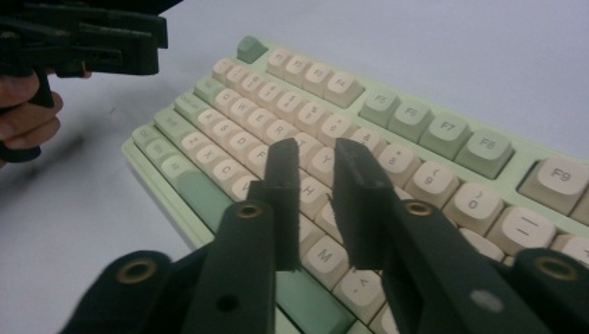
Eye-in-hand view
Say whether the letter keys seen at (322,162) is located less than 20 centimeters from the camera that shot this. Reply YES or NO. YES
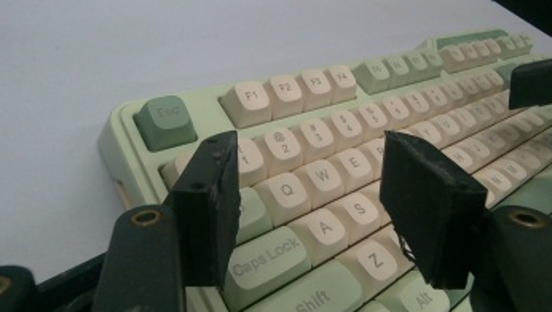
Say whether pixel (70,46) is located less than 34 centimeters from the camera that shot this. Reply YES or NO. YES
